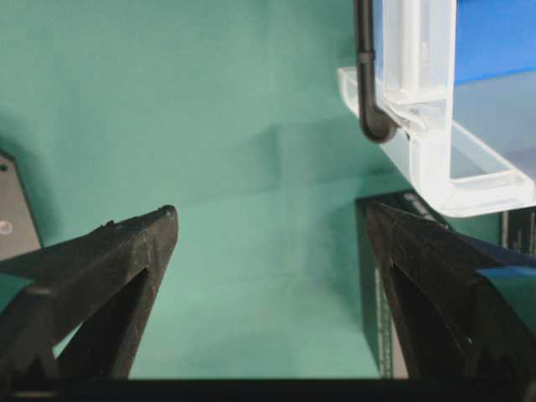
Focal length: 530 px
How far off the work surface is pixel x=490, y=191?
16.0 centimetres
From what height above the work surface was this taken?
36.8 centimetres
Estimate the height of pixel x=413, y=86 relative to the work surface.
15.9 centimetres
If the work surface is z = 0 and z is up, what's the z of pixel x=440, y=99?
16.2 centimetres
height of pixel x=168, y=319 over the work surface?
0.0 centimetres
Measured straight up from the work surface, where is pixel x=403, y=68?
15.6 centimetres
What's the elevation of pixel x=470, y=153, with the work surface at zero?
11.4 centimetres
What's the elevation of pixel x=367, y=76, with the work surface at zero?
9.7 centimetres
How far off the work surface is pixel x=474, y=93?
2.6 centimetres
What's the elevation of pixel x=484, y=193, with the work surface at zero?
16.1 centimetres
